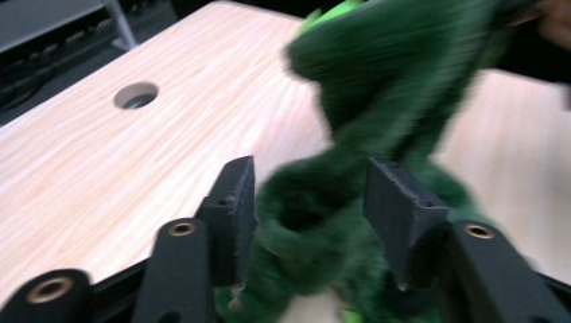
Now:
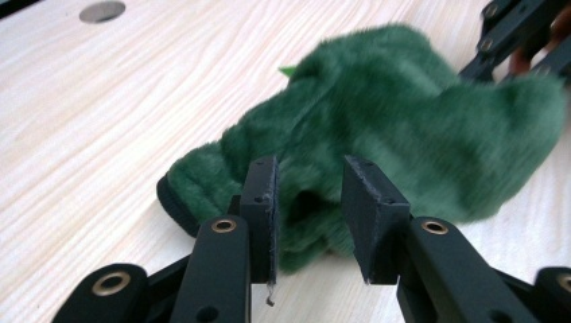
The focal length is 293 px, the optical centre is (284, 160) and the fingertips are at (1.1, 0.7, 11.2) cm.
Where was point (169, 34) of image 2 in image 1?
[203, 123]
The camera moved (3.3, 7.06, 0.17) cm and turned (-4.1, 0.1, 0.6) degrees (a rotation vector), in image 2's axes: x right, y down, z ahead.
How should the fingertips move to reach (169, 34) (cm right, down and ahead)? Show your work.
Same point in image 1: (203, 123)
Lens distortion: small
Corrected for the turn = (203, 123) rotated by (4.1, -0.1, -0.6) degrees = (201, 102)
Shift in y = 102 - 34 = 68 px
Pixels from centre = 102 - 160 = -58 px
Depth = (focal length * move down - pixels from centre * move ahead) / shift = (293 * 7.06 - (-58) * 0.17) / 68 = (2068.58 - (-9.86)) / 68 = 2078.44 / 68 = 30.6 cm
Right of the camera ~ -12.1 cm
Down from the camera ~ -13.4 cm
Offset = (right, down, depth) - fingertips = (-12.1, -13.4, 30.6) - (1.1, 0.7, 11.2) = (-13.2, -14.1, 19.4) cm
Would the fingertips close on that exact spot? no
